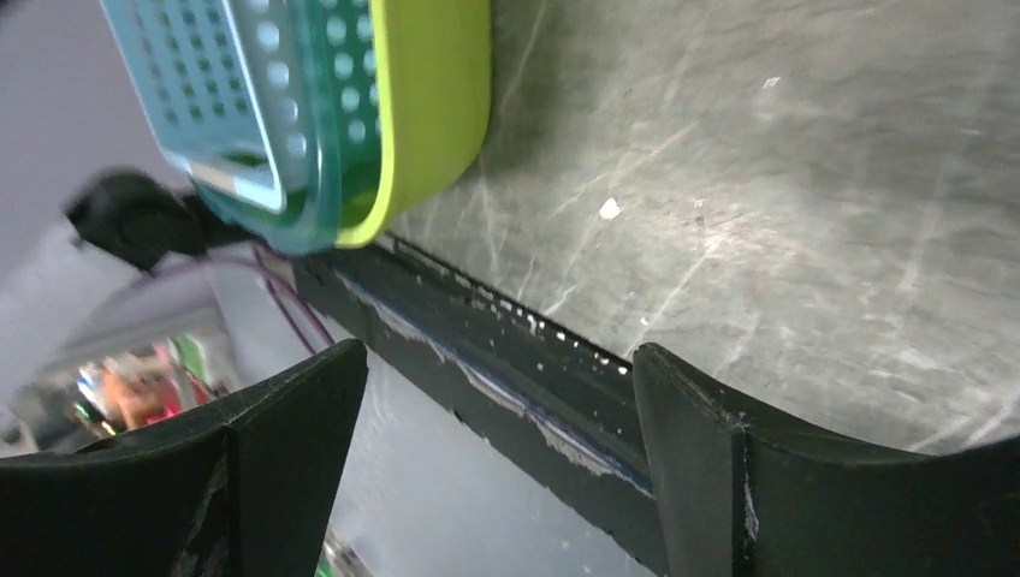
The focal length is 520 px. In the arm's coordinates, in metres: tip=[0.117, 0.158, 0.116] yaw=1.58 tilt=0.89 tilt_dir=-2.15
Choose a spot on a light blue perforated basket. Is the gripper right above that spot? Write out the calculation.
Light blue perforated basket: at (221, 60)
Where the gripper would land: (694, 256)
Error right in the picture: about -0.332 m
Error up in the picture: about 0.075 m
Picture right, in the arm's axes = (cos(yaw), sin(yaw)) = (cos(1.58), sin(1.58)) = (-0.009, 1.000)
Picture up, in the arm's axes = (-sin(yaw), cos(yaw)) = (-1.000, -0.009)
Move = error right * picture right + error up * picture up = -0.332 * (-0.009, 1.000) + 0.075 * (-1.000, -0.009) = (-0.072, -0.333) m
New position = tip + move = (0.117, 0.158) + (-0.072, -0.333) = (0.045, -0.175) m
Length of the move = sqrt((-0.072)^2 + (-0.333)^2) = 0.341 m
Lined up (within 0.02 m)? 0.341 >= 0.02, so no
